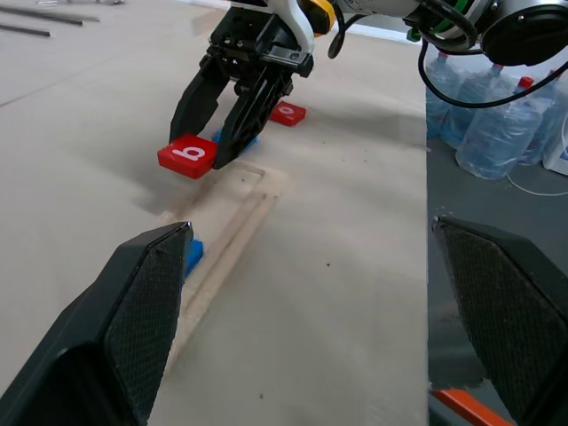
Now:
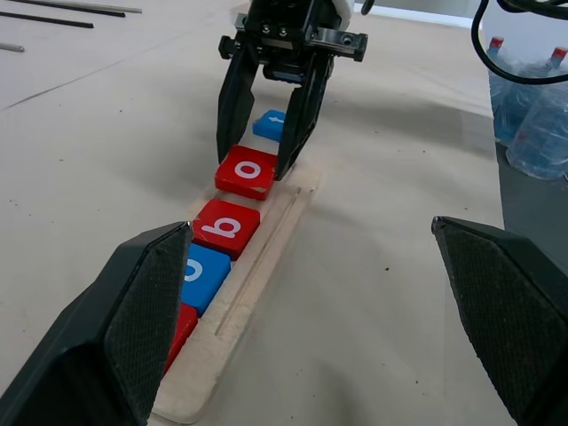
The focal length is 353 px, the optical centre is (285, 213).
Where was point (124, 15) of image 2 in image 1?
[82, 23]
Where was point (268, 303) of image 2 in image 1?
[231, 293]
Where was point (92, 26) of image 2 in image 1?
[49, 34]
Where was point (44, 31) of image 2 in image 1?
out of view
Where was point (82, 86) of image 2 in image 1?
[44, 96]
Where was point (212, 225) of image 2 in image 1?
hidden
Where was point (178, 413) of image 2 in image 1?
hidden
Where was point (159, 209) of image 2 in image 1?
[128, 214]
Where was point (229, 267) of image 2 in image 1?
[196, 263]
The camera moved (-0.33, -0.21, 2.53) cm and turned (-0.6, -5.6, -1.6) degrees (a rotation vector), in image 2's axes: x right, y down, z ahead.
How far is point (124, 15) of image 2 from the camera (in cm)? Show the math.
Same point in image 1: (82, 23)
Lens distortion: small
Corrected for the turn = (82, 23) rotated by (0.6, 5.6, 1.6) degrees = (130, 23)
Disparity in y = 23 − 15 = 8 px, too small to triangulate
Depth ≈ 50.8 cm
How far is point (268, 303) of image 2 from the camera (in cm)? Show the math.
Same point in image 1: (231, 293)
Lens distortion: small
Corrected for the turn = (231, 293) rotated by (0.6, 5.6, 1.6) degrees = (264, 287)
Disparity in y = 287 − 303 = -16 px
Pixels from centre = 287 − 213 = 74 px
Depth = (focal length × move down − pixels from centre × move ahead) ÷ disparity = (353 × (-0.21) − 74 × 2.53) ÷ (-16) = (-74.13 − 187.22) ÷ (-16) = -261.35 ÷ (-16) = 16.3 cm
